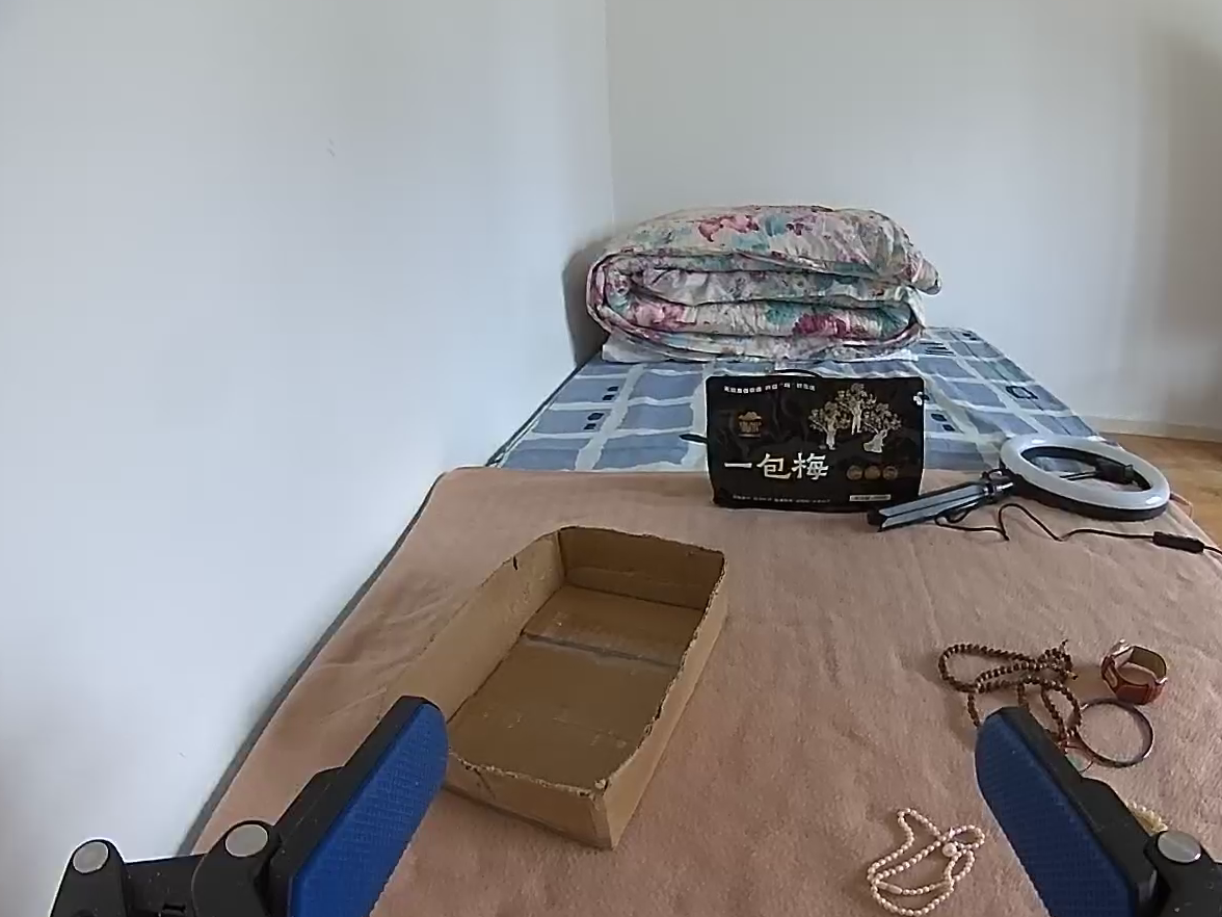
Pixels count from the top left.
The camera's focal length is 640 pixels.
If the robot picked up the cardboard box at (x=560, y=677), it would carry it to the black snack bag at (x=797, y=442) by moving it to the right in the frame.
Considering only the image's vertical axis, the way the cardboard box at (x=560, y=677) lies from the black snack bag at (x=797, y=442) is down.
